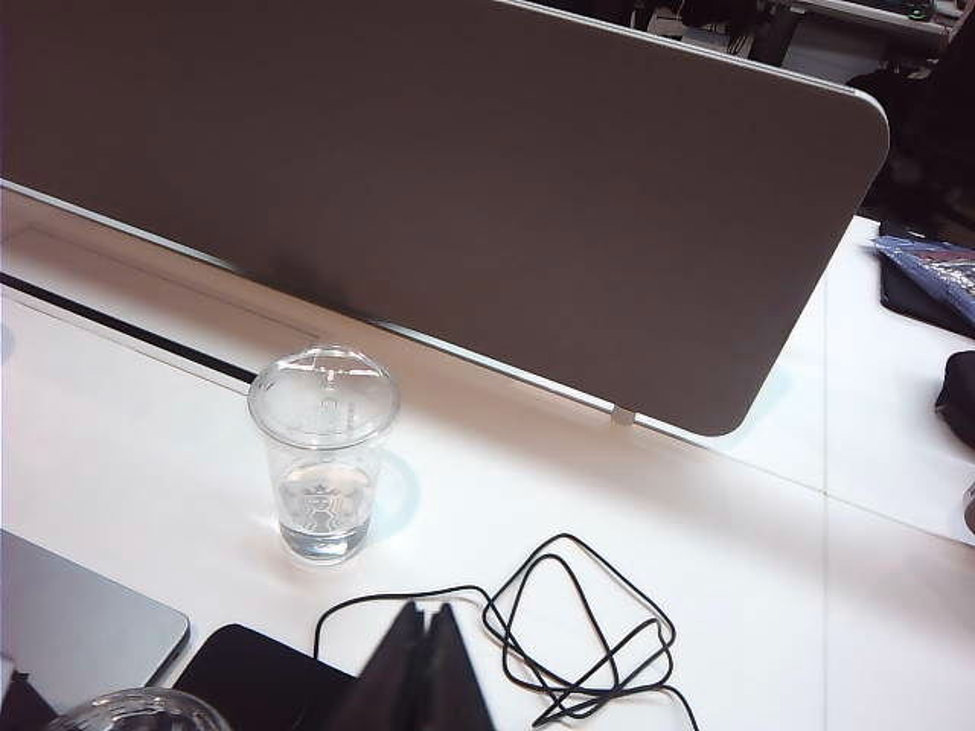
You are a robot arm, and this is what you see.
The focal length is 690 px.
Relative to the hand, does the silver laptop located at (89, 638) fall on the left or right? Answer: Left.
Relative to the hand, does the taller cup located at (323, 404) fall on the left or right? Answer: Left.
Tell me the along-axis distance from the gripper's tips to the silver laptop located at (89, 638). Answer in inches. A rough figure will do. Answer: 8 inches.
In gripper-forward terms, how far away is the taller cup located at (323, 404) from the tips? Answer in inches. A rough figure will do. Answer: 12 inches.
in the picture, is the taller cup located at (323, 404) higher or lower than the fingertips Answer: Higher.
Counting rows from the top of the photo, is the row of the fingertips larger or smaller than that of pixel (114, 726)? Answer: Smaller.
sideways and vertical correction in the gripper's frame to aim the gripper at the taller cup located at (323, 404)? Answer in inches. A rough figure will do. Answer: Left 4 inches and down 7 inches.
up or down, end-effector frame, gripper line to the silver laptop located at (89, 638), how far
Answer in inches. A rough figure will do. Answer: Down 11 inches.
